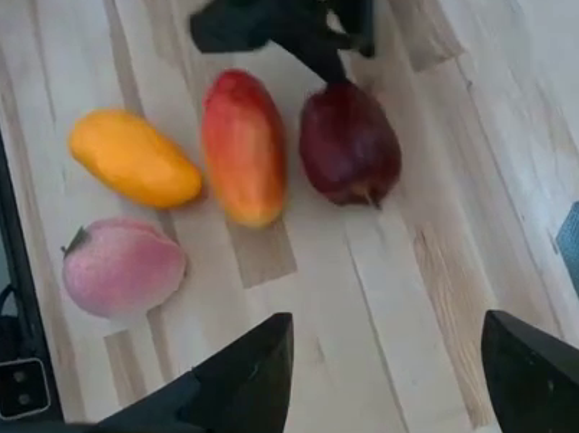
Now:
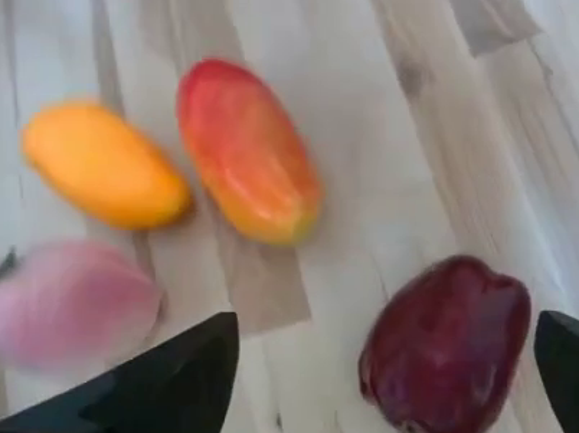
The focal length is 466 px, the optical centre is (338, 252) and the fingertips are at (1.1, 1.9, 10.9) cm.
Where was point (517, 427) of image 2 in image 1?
[440, 334]
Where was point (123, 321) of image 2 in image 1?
[162, 279]
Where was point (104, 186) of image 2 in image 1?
[137, 177]
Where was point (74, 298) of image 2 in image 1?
[129, 263]
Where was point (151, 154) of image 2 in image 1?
[173, 151]
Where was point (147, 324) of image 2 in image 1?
[177, 280]
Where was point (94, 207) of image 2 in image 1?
[129, 192]
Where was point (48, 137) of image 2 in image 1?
[92, 138]
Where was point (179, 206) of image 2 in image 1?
[195, 191]
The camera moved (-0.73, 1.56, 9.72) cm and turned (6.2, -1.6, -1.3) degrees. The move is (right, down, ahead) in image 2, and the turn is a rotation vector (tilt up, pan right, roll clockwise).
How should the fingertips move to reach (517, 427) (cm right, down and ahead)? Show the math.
In image 1: (440, 334)
Lens distortion: small
Without the rotation = (440, 334) rotated by (-6.2, 1.6, 1.3) degrees = (454, 390)
Shift in x = 454 - 517 = -63 px
Pixels from centre = 454 - 338 = 116 px
Depth = (focal length * move right - pixels from centre * move ahead) / shift = (466 * (-0.73) - 116 * 9.72) / (-63) = (-340.18 - 1127.52) / (-63) = -1467.7 / (-63) = 23.3 cm
Right of the camera ~ 9.0 cm
Down from the camera ~ 8.9 cm
Offset = (right, down, depth) - fingertips = (9.0, 8.9, 23.3) - (1.1, 1.9, 10.9) = (7.9, 7.0, 12.4) cm
Between the fingers? no
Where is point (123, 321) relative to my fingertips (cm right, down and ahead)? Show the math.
In image 1: (162, 279)
Lens distortion: small
Without the rotation = (162, 279) rotated by (-6.2, 1.6, 1.3) degrees = (174, 326)
Shift in x = 174 - 123 = 51 px
Pixels from centre = 174 - 338 = -164 px
Depth = (focal length * move right - pixels from centre * move ahead) / shift = (466 * (-0.73) - (-164) * 9.72) / 51 = (-340.18 - (-1594.08)) / 51 = 1253.9 / 51 = 24.6 cm
Right of the camera = (x - centre x) * depth / focal length = (123 - 338) * 24.6 / 466 = -11.3 cm
Down from the camera = (y - centre y) * depth / focal length = (321 - 252) * 24.6 / 466 = 3.6 cm
Offset = (right, down, depth) - fingertips = (-11.3, 3.6, 24.6) - (1.1, 1.9, 10.9) = (-12.4, 1.7, 13.7) cm
Between the fingers? no
